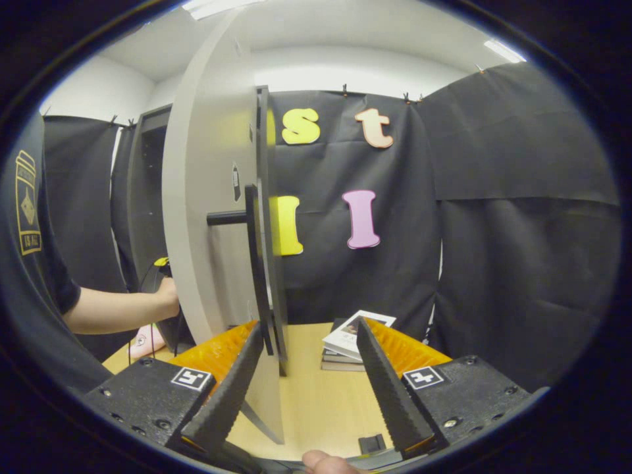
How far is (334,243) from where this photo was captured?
1.007m

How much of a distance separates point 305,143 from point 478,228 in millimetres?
975

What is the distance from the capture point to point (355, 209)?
39.71 inches

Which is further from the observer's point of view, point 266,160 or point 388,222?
point 388,222

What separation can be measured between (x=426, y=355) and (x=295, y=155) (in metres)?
1.093

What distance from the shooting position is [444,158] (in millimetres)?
890

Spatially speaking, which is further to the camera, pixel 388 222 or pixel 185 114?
pixel 388 222

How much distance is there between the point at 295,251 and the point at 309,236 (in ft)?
0.330

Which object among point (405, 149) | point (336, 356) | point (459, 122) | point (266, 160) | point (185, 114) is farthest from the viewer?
point (405, 149)

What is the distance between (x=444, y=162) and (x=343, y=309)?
3.380 feet

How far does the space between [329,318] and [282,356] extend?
1.870 feet

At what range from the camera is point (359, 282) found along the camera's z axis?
3.340 feet

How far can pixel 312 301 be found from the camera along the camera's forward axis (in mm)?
1006

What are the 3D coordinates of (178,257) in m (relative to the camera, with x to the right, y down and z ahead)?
(-0.083, 0.013, 0.107)

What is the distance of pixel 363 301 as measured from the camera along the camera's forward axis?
1024 mm

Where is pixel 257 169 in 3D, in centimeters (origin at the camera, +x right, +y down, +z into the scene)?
(-12.7, -16.7, 42.5)

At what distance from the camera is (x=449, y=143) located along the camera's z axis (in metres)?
0.828

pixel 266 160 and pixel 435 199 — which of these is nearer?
pixel 266 160

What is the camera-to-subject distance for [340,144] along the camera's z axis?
3.314ft

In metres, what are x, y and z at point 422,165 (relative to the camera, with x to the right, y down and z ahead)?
(0.592, -0.447, 0.996)

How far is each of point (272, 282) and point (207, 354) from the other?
0.372 metres

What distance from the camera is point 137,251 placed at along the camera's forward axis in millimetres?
417

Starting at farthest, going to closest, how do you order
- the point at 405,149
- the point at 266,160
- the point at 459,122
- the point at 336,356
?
the point at 405,149 > the point at 459,122 > the point at 336,356 > the point at 266,160
